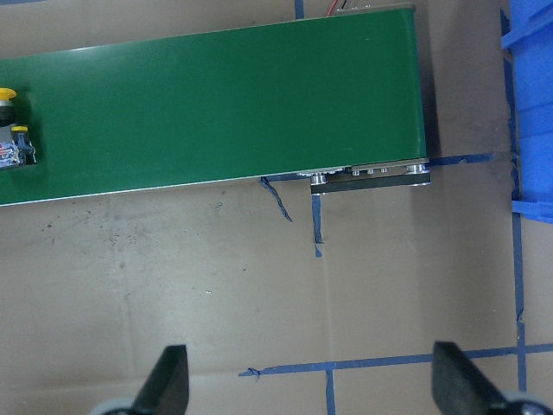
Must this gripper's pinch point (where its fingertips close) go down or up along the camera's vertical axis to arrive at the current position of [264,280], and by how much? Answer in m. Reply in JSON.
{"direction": "down", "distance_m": 0.032}

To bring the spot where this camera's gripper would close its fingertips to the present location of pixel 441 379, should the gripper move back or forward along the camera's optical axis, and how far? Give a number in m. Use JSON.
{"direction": "back", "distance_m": 0.024}

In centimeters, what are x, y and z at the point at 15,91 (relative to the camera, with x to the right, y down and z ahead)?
(-27.3, -12.1, 41.5)

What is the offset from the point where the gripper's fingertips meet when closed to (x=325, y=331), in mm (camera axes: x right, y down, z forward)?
(46, 96, 337)

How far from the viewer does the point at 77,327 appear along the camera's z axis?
1.652 feet

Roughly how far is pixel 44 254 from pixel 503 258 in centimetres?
56.2

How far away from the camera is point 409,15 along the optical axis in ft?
1.310

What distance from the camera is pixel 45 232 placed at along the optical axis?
0.495 metres

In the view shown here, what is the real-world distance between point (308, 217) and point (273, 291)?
0.101 metres

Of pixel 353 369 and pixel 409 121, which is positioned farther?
pixel 353 369

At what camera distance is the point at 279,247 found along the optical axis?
491 millimetres

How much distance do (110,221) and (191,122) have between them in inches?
6.95

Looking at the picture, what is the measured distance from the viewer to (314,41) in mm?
404

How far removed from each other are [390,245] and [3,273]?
482mm

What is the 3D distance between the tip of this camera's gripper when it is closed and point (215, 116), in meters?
0.303

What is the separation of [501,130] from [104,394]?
587 mm

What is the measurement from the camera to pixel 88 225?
1.620 feet

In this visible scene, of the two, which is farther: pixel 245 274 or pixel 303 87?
pixel 245 274

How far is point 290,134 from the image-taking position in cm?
41.0

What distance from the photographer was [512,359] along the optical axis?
0.494 metres

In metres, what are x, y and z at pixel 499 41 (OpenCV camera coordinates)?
(0.259, -0.194, 0.467)

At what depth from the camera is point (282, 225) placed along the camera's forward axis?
0.489 meters

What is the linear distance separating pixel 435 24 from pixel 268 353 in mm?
442

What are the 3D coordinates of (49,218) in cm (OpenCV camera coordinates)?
(-28.1, 1.3, 49.4)

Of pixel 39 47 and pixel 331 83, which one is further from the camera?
pixel 39 47
